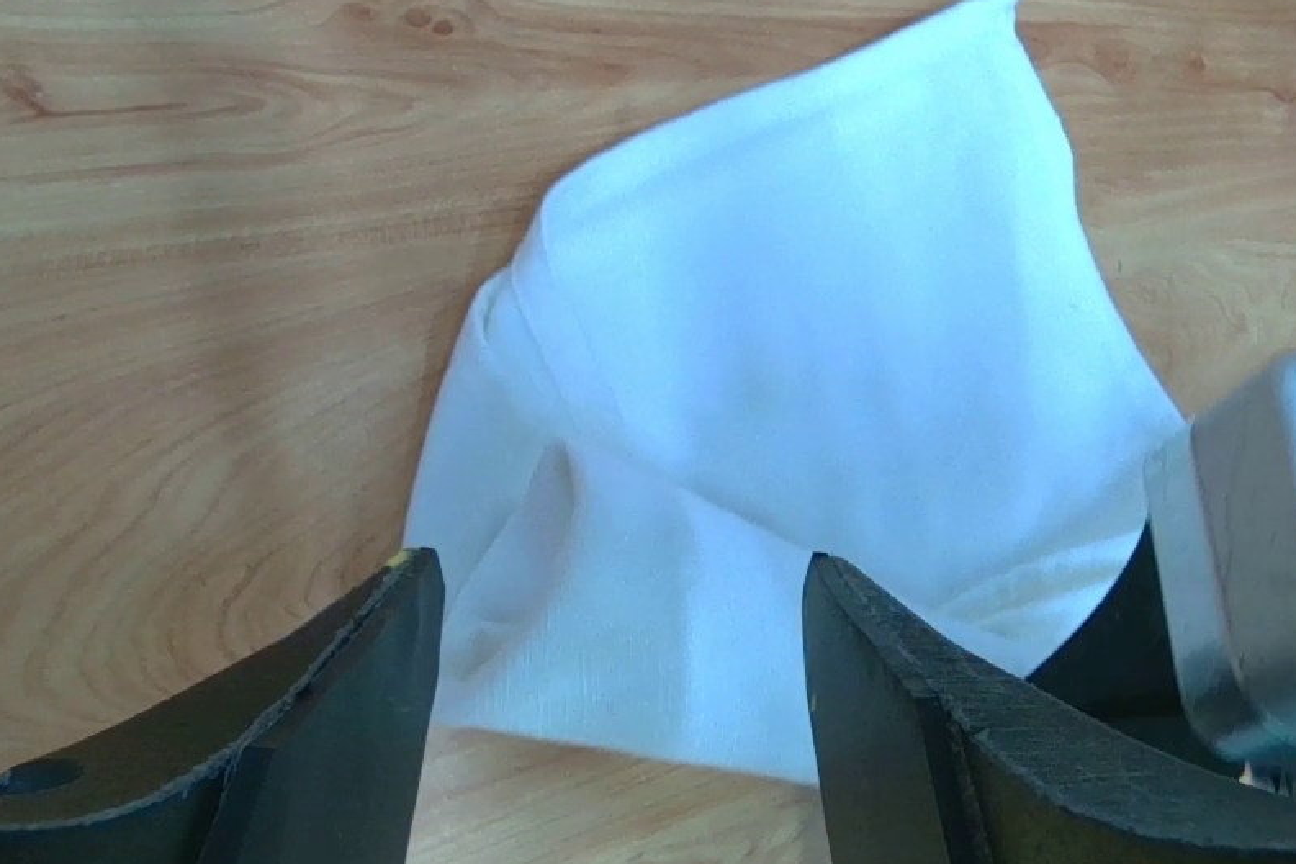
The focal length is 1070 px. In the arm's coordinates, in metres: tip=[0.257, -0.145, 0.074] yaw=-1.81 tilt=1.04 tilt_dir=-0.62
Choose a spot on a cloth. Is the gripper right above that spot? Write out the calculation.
Cloth: at (797, 360)
Going straight down, the gripper lands at: (436, 558)
Offset right in the picture ≈ 0.091 m
Offset up in the picture ≈ 0.046 m
Picture right, in the arm's axes = (cos(yaw), sin(yaw)) = (cos(-1.81), sin(-1.81)) = (-0.237, -0.972)
Picture up, in the arm's axes = (-sin(yaw), cos(yaw)) = (0.972, -0.237)
Move = offset right × picture right + offset up × picture up = 0.091 × (-0.237, -0.972) + 0.046 × (0.972, -0.237) = (0.023, -0.099) m
Target = tip + move = (0.257, -0.145) + (0.023, -0.099) = (0.280, -0.244) m
Distance to move = √(0.023² + (-0.099)²) = 0.102 m
Lined up (within 0.02 m)? 0.102 ≥ 0.02, so no
